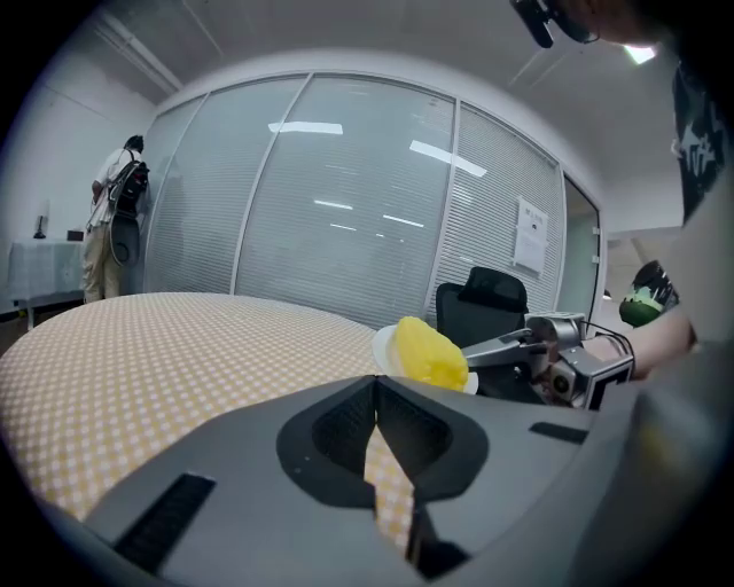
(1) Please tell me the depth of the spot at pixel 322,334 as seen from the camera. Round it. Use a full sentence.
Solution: Measured from the camera, the spot at pixel 322,334 is 20 in away.
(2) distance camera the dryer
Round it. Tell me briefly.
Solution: I can't see the dryer here.
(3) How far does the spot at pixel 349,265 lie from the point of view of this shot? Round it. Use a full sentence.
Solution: From where the picture was taken, the spot at pixel 349,265 is about 34 in away.
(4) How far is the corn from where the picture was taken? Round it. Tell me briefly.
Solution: The depth at the corn is 5 in.
